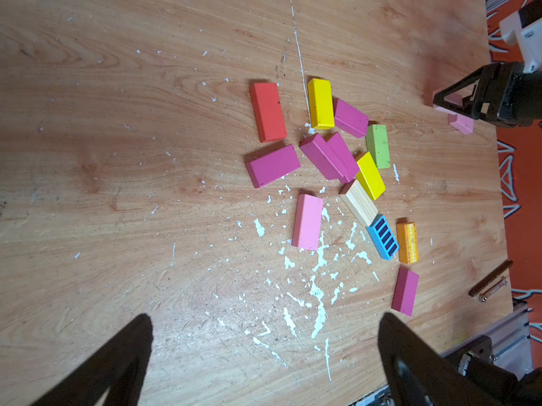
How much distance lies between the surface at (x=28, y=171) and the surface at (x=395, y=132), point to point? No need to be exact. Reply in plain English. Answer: Close to 0.45m.
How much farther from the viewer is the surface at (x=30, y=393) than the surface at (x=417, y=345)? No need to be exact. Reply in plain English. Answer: Around 0.09m, I think.
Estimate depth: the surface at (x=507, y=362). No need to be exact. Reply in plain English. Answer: I'd estimate 0.52m.
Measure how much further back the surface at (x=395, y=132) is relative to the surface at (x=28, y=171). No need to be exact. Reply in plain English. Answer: The surface at (x=395, y=132) is 0.20m farther back.
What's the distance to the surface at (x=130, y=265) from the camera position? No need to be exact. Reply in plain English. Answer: Close to 0.20m.
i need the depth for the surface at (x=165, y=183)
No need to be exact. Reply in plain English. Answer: Estimated at 0.21m.
